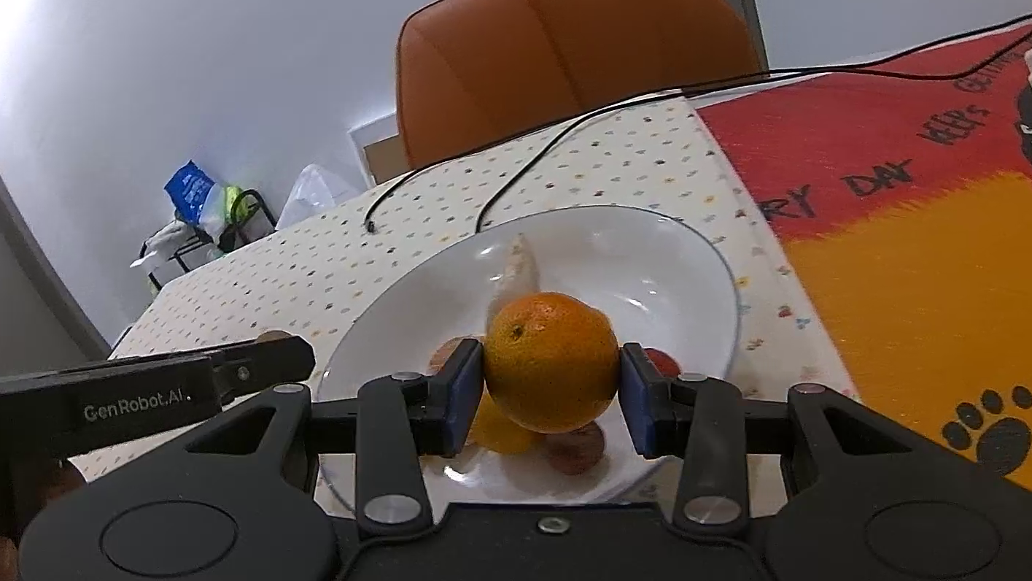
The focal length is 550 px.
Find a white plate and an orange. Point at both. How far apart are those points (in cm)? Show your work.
White plate: at (666, 288), depth ≈ 25.8 cm
Orange: at (552, 351), depth ≈ 12.8 cm
Gap in the image plane ≈ 5.4 cm
Depth gap = 25.8 − 12.8 = 13.0 cm
Straight-line distance = √(gap in the image plane² + depth gap²) = √(5.4² + 13.0²) = 14.1 cm
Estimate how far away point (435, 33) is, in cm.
62.8
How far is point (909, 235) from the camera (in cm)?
25.5
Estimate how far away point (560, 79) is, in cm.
69.4
